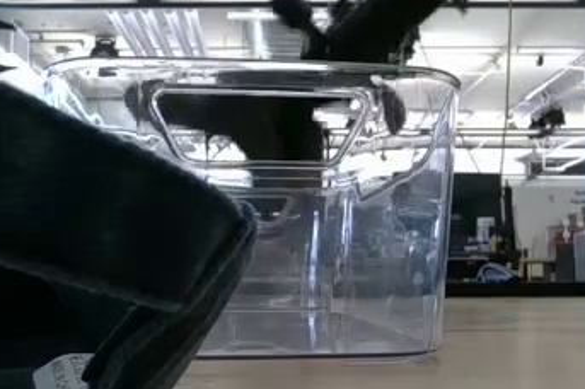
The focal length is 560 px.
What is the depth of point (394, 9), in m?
0.528
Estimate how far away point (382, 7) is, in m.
0.531
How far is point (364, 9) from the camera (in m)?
0.542
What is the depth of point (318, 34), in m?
0.568
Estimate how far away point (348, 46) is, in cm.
55.1
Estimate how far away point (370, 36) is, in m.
0.542
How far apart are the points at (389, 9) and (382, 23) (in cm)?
1.7
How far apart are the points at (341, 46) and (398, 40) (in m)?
0.054
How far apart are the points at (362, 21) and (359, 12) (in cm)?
1.1
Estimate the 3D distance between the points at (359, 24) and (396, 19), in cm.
3.6
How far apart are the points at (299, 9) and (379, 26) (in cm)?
7.9
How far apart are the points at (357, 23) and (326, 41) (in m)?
0.039
